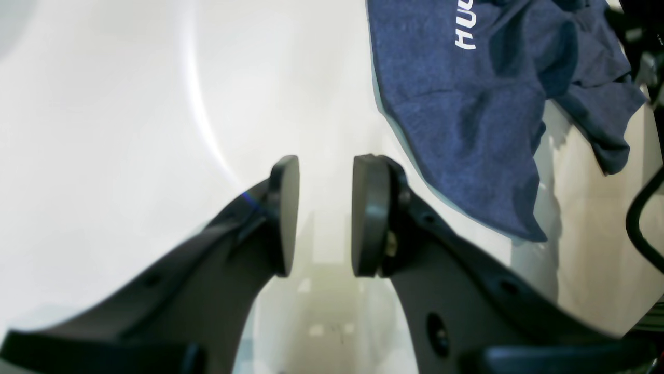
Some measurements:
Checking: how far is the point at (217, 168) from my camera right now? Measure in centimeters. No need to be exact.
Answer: I'd estimate 19 cm.
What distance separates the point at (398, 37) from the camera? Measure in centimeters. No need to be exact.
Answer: 27 cm.
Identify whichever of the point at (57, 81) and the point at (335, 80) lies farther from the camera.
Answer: the point at (335, 80)
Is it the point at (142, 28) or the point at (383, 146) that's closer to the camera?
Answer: I'd say the point at (142, 28).
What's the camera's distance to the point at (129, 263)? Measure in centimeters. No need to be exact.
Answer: Approximately 17 cm.
